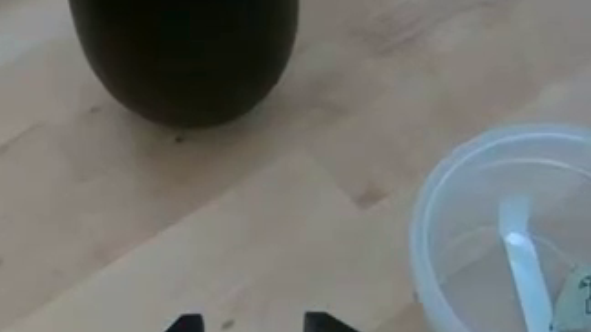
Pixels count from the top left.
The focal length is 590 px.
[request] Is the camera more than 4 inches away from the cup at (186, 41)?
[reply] yep
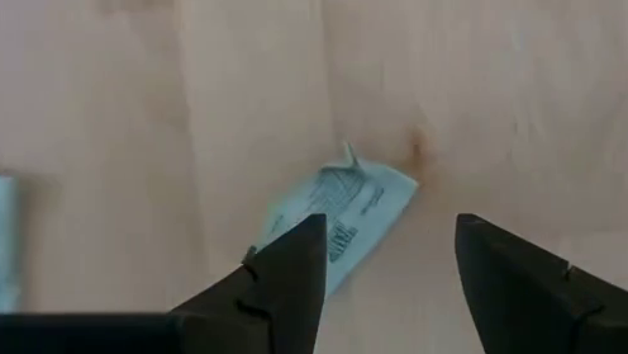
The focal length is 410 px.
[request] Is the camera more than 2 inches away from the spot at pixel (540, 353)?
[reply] yep
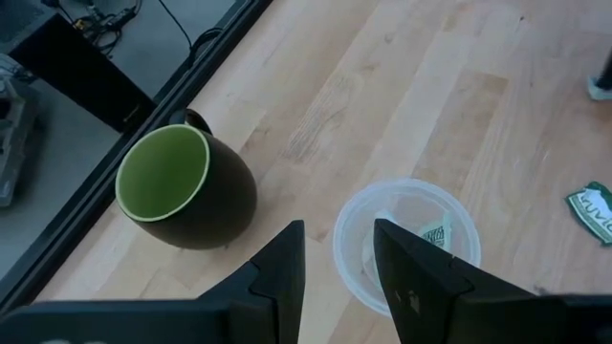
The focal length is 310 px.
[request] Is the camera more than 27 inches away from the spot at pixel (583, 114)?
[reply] nope
